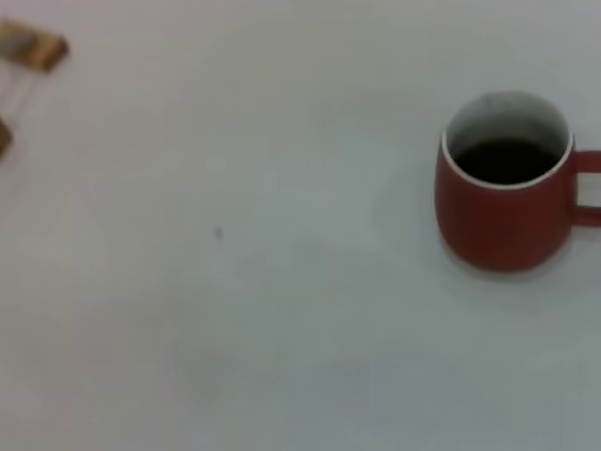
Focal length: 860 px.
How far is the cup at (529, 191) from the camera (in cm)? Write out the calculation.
Physical size ≈ 11.0 cm
Edge pixels: (482, 96), (558, 248)
Apparent size = √((558 - 482)² + (248 - 96)²) = 170 px
Distance = focal length · physical size / apparent size = 860 · 11.0 / 170 = 55.6 cm
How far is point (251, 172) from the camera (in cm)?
63.8
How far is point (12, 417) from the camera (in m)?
0.55
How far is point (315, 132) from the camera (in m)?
0.66
